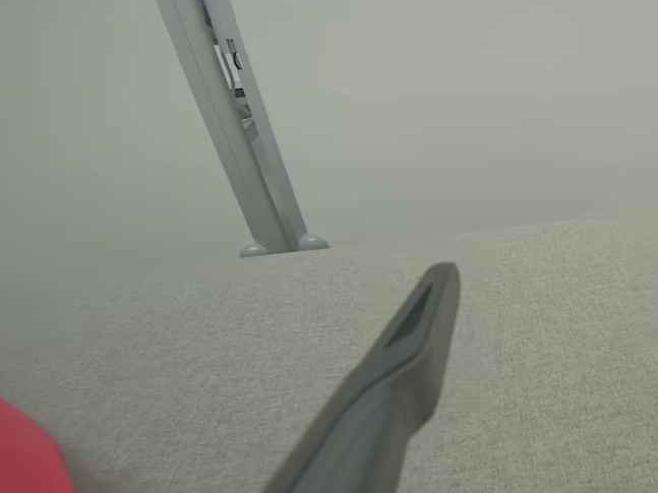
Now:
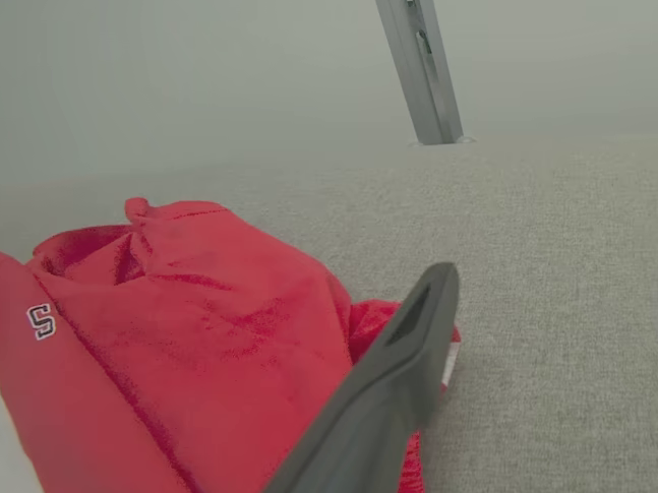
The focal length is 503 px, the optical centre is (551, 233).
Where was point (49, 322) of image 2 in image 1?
out of view
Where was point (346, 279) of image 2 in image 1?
[73, 458]
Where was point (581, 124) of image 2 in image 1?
[435, 215]
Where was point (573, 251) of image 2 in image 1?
hidden
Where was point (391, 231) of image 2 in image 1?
[150, 383]
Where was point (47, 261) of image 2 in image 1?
out of view
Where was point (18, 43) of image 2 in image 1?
out of view
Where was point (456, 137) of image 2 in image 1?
[300, 236]
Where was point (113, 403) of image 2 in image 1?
out of view
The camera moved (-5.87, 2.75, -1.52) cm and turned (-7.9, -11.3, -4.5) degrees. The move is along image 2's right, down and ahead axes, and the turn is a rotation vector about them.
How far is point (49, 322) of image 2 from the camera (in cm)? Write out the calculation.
Same point in image 1: out of view, so can't triangulate
Depth: about 20.4 cm
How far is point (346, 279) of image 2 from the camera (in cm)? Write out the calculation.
Same point in image 1: (73, 458)
Lens distortion: too large to triangulate
Depth: about 28.4 cm
